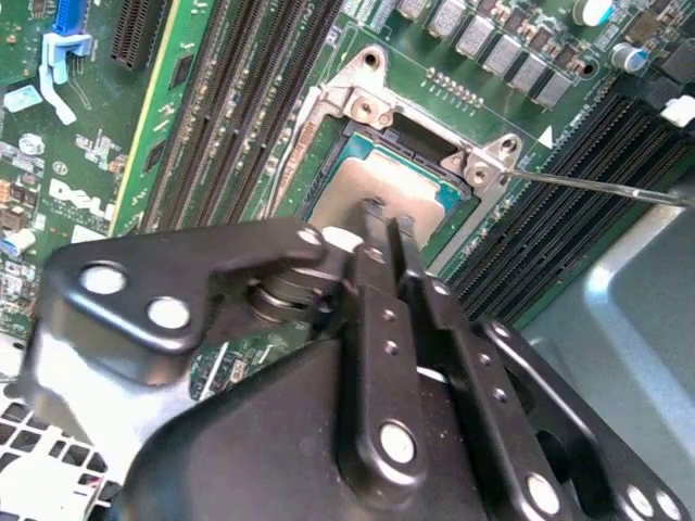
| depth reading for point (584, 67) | 5.3 inches. |
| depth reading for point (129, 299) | 2.6 inches. |
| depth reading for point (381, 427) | 2.5 inches. |
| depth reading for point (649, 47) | 5.2 inches. |
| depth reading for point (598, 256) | 6.9 inches. |
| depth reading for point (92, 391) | 2.5 inches. |
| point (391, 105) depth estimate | 5.4 inches. |
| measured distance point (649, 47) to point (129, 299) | 6.3 inches. |
